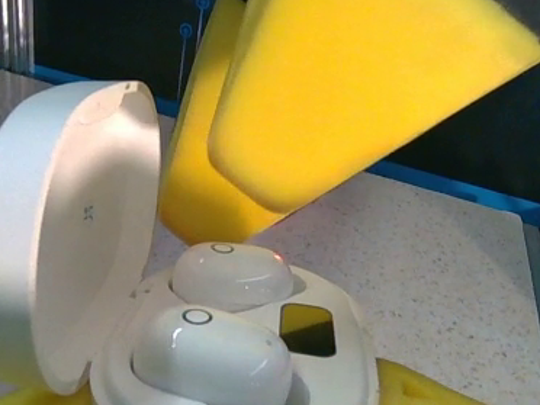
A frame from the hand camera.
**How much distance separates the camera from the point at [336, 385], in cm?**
~7.2 centimeters

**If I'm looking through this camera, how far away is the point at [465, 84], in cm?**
~6.8 centimeters

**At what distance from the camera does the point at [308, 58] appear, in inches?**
~2.7 inches

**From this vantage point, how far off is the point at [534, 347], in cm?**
~42.6 centimeters

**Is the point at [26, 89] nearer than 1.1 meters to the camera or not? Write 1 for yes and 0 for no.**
1

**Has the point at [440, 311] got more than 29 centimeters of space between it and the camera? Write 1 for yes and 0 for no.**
1

